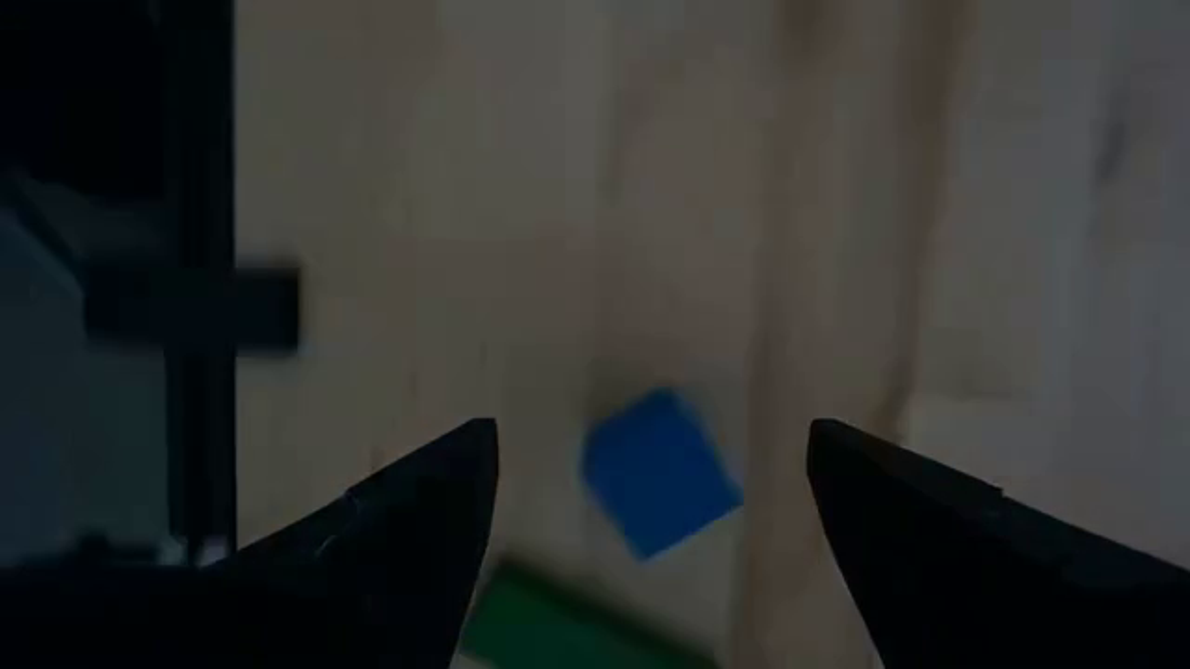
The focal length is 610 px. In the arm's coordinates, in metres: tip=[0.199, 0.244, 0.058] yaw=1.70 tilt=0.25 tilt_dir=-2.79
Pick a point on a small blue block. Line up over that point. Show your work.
Small blue block: at (655, 474)
Going straight down, the gripper lands at: (650, 373)
Gap right in the picture ≈ 0.001 m
Gap up in the picture ≈ -0.022 m
Picture right, in the arm's axes = (cos(yaw), sin(yaw)) = (cos(1.70), sin(1.70)) = (-0.129, 0.992)
Picture up, in the arm's axes = (-sin(yaw), cos(yaw)) = (-0.992, -0.129)
Move = gap right × picture right + gap up × picture up = 0.001 × (-0.129, 0.992) + (-0.022) × (-0.992, -0.129) = (0.022, 0.004) m
New position = tip + move = (0.199, 0.244) + (0.022, 0.004) = (0.221, 0.248) m
Length of the move = √(0.022² + 0.004²) = 0.022 m
Lined up before moving (within 0.02 m)? 0.022 ≥ 0.02, so no
